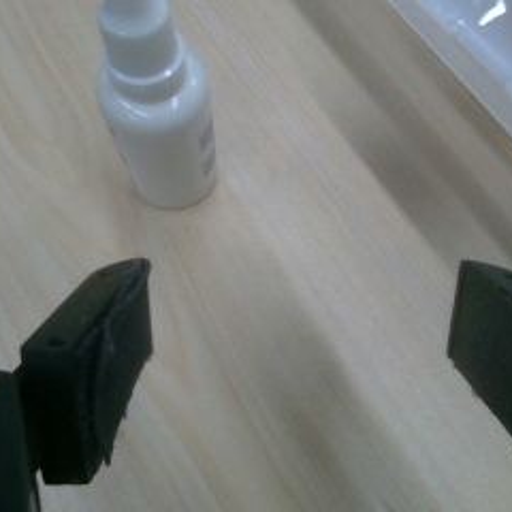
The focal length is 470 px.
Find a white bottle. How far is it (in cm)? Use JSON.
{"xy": [152, 80], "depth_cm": 11.2}
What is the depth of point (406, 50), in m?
0.192
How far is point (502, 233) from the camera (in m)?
0.170
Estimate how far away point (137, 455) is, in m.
0.142
